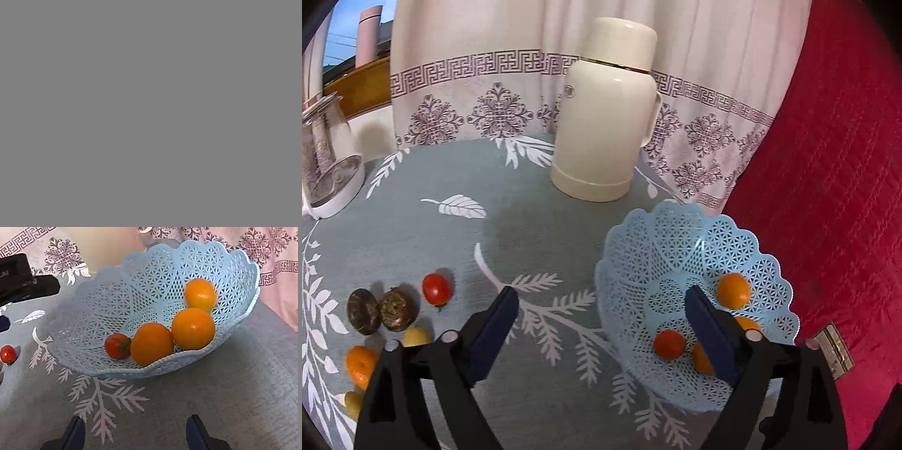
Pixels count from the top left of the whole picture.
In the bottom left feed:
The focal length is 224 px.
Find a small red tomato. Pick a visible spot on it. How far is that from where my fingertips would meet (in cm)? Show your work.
Where the fingertips would meet: pixel (137, 424), depth ≈ 12.9 cm
Small red tomato: pixel (118, 345), depth ≈ 21.1 cm
Forward = object depth - fingertip depth = 21.1 - 12.9 = 8.2 cm
Right of the fingertips ≈ -1.7 cm
Down from the fingertips ≈ -5.2 cm
Straight-line distance = √(forward² + right² + down²) = √(8.2² + (-1.7)² + (-5.2)²) = 9.9 cm
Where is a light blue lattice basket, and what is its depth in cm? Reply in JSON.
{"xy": [145, 294], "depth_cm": 28.4}
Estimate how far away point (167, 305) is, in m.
0.26
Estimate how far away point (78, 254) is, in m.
0.57
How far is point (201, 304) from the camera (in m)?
0.20
